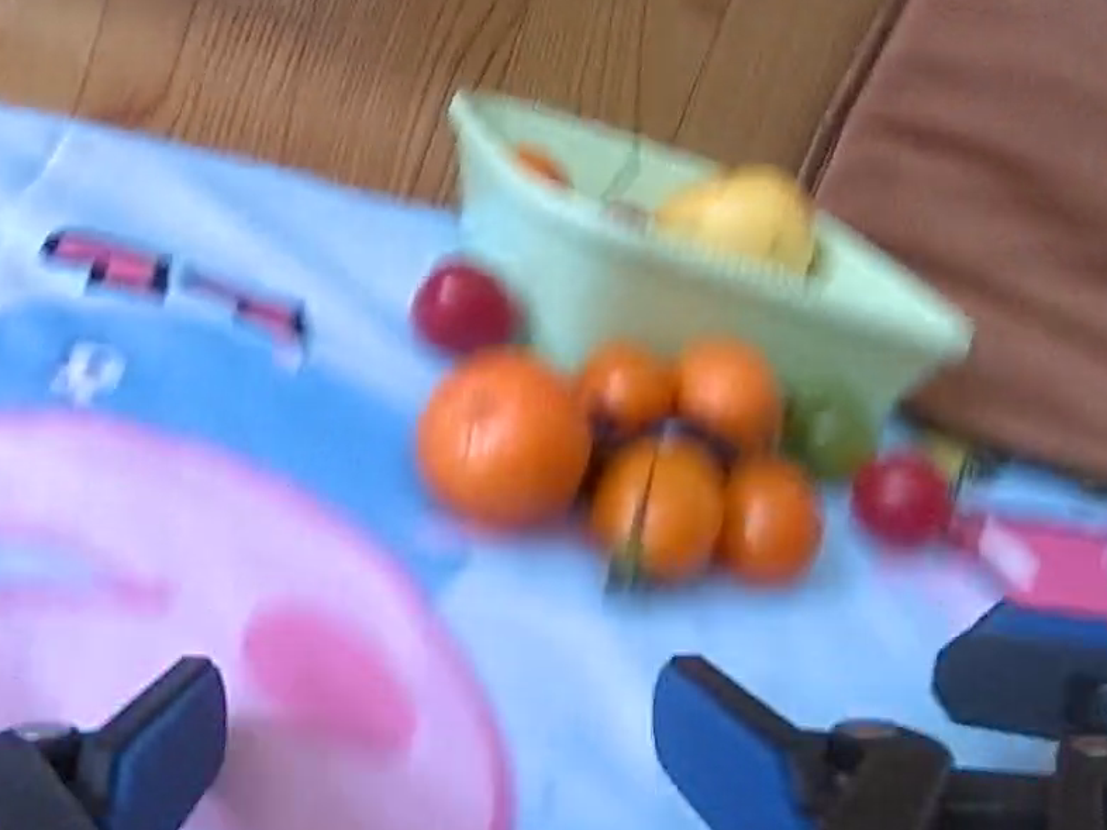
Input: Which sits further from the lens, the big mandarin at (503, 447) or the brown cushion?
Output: The brown cushion, I'd say.
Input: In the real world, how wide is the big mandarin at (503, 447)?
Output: About 38 millimeters across.
